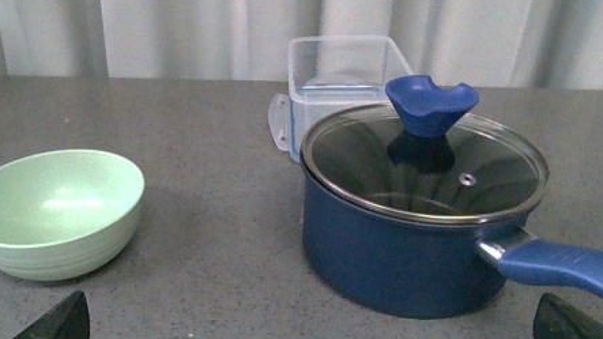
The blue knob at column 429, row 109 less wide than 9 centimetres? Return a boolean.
true
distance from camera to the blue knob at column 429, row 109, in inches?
That's 13.9 inches.
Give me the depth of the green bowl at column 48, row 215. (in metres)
0.457 metres or so.
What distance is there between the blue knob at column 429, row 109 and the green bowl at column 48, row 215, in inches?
It's about 12.4 inches.
